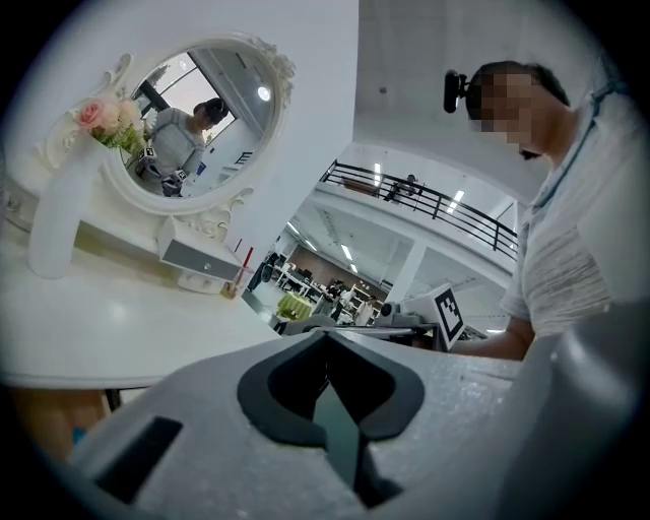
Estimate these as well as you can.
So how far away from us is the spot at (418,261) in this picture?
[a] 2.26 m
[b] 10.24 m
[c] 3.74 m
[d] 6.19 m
a
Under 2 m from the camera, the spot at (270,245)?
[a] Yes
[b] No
a
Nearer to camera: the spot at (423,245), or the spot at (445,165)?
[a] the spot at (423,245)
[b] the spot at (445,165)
a
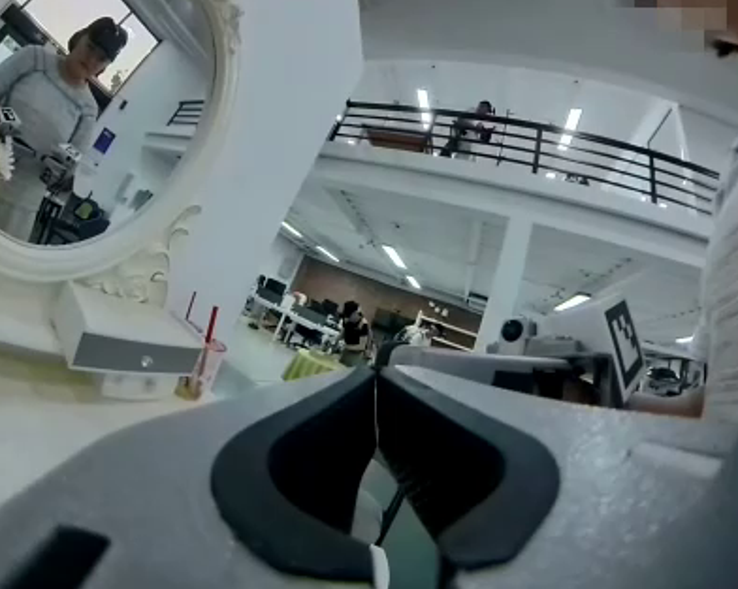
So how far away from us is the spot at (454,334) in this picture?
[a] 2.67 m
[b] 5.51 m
b
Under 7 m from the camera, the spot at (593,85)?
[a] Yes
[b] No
a
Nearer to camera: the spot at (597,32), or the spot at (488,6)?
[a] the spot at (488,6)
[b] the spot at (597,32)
b
